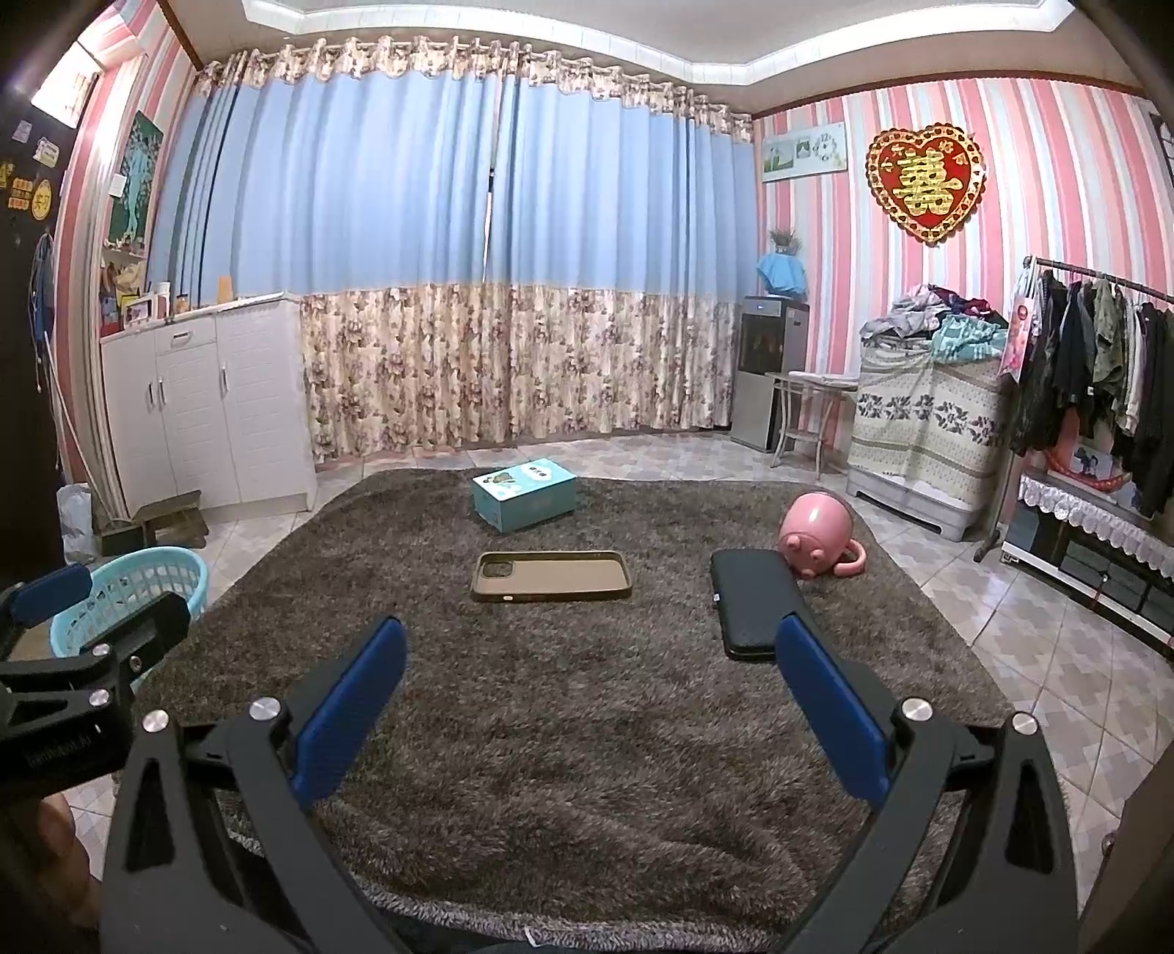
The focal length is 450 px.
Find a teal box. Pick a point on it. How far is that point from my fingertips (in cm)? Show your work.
Where the fingertips would meet: at (591, 607), depth ≈ 12.9 cm
Teal box: at (523, 494), depth ≈ 50.5 cm
Ahead = object depth − fingertip depth = 50.5 − 12.9 = 37.6 cm
Right of the fingertips ≈ -7.3 cm
Down from the fingertips ≈ -2.2 cm
Straight-line distance = √(ahead² + right² + down²) = √(37.6² + (-7.3)² + (-2.2)²) = 38.4 cm
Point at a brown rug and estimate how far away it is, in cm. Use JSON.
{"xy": [572, 773], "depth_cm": 22.1}
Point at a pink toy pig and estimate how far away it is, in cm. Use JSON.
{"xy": [817, 525], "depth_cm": 42.2}
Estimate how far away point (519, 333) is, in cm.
245.7
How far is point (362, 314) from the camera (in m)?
2.047
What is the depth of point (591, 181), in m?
2.290
